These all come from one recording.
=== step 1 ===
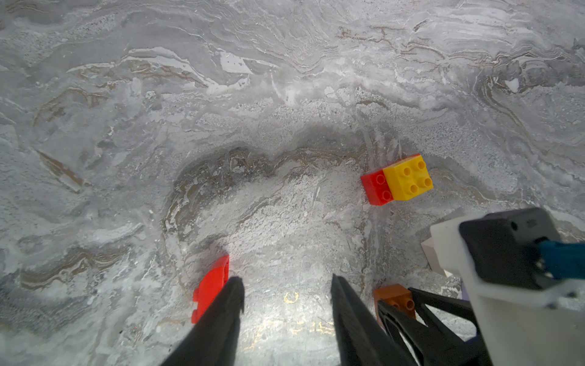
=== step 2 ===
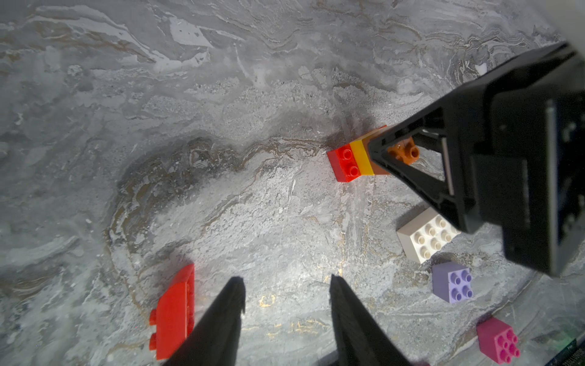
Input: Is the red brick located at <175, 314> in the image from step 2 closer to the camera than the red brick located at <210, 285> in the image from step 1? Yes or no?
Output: Yes.
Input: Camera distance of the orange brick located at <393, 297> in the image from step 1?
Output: 19.7 centimetres.
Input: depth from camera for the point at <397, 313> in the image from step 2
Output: 22.6 centimetres.
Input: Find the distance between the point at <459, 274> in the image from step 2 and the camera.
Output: 22.4 centimetres.
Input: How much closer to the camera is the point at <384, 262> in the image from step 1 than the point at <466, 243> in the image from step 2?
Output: 3.3 centimetres.
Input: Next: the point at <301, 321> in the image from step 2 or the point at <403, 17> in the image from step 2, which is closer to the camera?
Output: The point at <301, 321> in the image from step 2.
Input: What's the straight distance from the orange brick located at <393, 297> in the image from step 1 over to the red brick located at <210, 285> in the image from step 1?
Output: 17.0 centimetres.
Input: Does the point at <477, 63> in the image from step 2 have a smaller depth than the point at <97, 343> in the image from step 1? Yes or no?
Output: No.
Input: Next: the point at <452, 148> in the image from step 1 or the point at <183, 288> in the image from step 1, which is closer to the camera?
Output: The point at <183, 288> in the image from step 1.
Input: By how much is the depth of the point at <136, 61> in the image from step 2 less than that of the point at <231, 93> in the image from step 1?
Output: 5.0 centimetres.
